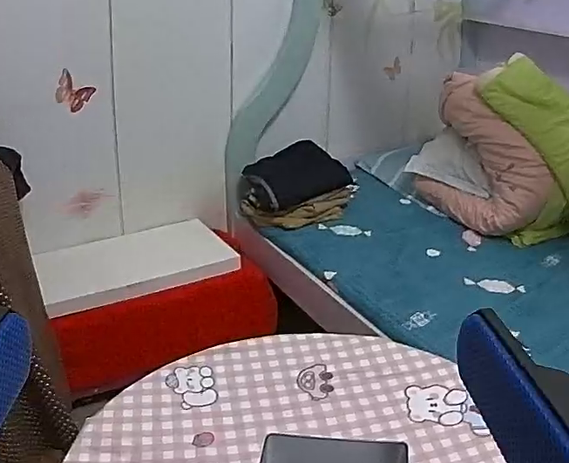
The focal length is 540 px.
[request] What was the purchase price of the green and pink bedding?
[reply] The photo cannot reveal its price.
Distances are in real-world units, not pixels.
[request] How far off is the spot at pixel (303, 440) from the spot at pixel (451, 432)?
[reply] Around 0.20 m
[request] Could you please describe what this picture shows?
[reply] The picture shows a room with a bed holding folded fabric and bedding, a red padded seat with a white board on top, and a round table with a checked, cartoon-patterned cover in the foreground.
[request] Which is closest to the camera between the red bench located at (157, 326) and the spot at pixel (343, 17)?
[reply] The red bench located at (157, 326)
